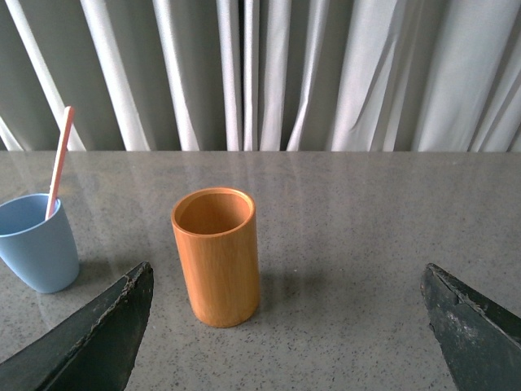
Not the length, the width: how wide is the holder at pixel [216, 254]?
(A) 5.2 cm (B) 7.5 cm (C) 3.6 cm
B

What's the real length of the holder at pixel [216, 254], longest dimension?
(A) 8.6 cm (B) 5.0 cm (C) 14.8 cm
C

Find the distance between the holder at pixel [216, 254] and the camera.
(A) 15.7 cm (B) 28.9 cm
B

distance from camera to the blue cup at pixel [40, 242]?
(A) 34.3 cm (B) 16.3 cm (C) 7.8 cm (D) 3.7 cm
A

